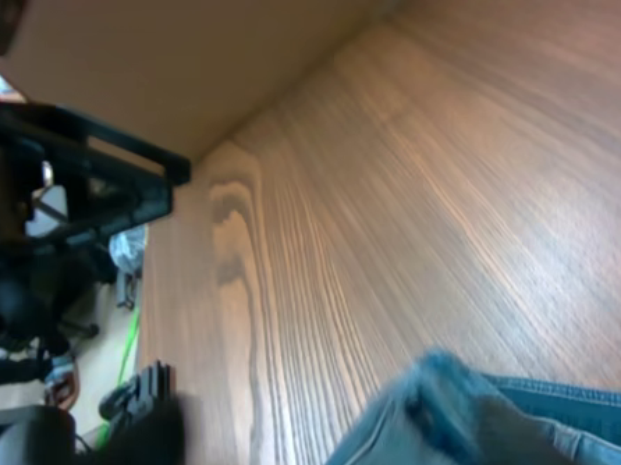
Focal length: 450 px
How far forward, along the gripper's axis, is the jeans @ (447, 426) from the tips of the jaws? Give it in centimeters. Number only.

16.3

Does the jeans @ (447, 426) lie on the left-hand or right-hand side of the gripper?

right

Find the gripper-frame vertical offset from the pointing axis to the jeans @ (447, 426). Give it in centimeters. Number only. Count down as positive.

17.1

